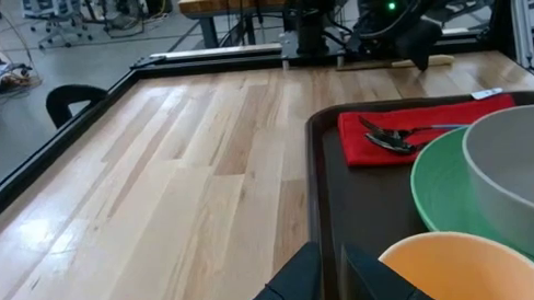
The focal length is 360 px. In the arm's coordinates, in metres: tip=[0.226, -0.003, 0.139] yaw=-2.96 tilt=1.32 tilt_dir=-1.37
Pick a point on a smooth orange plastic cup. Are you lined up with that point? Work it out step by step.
Smooth orange plastic cup: pixel (473, 274)
Spot straight below the gripper: below the image
Offset right in the image: about 0.075 m
Offset up in the image: about 0.054 m
Image right, in the arm's axes = (cos(yaw), sin(yaw)) = (cos(-2.96), sin(-2.96)) = (-0.984, -0.181)
Image up, in the arm's axes = (-sin(yaw), cos(yaw)) = (0.181, -0.984)
Move = offset right * image right + offset up * image up = 0.075 * (-0.984, -0.181) + 0.054 * (0.181, -0.984) = (-0.064, -0.067) m
New position = tip + move = (0.226, -0.003) + (-0.064, -0.067) = (0.162, -0.070) m
Distance to move = sqrt((-0.064)^2 + (-0.067)^2) = 0.093 m
Lined up (within 0.02 m)? 0.093 >= 0.02, so no
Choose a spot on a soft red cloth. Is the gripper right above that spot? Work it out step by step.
Soft red cloth: pixel (363, 153)
Spot straight below the gripper: below the image
Offset right in the image: about 0.050 m
Offset up in the image: about 0.295 m
Image right, in the arm's axes = (cos(yaw), sin(yaw)) = (cos(-2.96), sin(-2.96)) = (-0.984, -0.181)
Image up, in the arm's axes = (-sin(yaw), cos(yaw)) = (0.181, -0.984)
Move = offset right * image right + offset up * image up = 0.050 * (-0.984, -0.181) + 0.295 * (0.181, -0.984) = (0.004, -0.299) m
New position = tip + move = (0.226, -0.003) + (0.004, -0.299) = (0.230, -0.302) m
Distance to move = sqrt(0.004^2 + (-0.299)^2) = 0.299 m
Lined up (within 0.02 m)? 0.299 >= 0.02, so no
